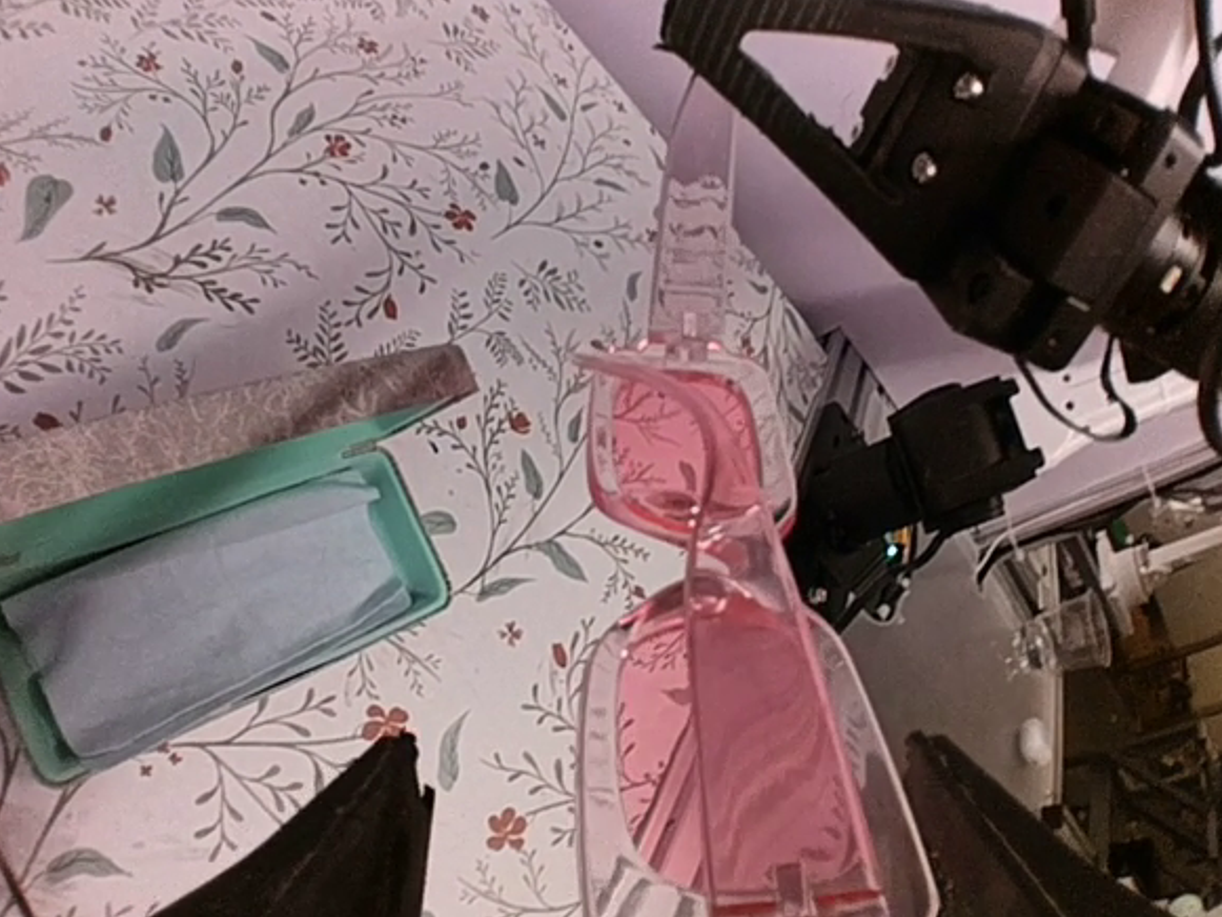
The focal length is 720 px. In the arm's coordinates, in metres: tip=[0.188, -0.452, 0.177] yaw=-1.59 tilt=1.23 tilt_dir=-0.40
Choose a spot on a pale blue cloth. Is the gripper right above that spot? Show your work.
Pale blue cloth: pixel (192, 619)
Where the gripper would land: (291, 786)
Error right in the image: about -0.045 m
Error up in the image: about 0.042 m
Image right, in the arm's axes = (cos(yaw), sin(yaw)) = (cos(-1.59), sin(-1.59)) = (-0.019, -1.000)
Image up, in the arm's axes = (-sin(yaw), cos(yaw)) = (1.000, -0.019)
Move = error right * image right + error up * image up = -0.045 * (-0.019, -1.000) + 0.042 * (1.000, -0.019) = (0.043, 0.044) m
New position = tip + move = (0.188, -0.452) + (0.043, 0.044) = (0.231, -0.408) m
Distance to move = sqrt(0.043^2 + 0.044^2) = 0.062 m
Lined up (within 0.02 m)? 0.062 >= 0.02, so no
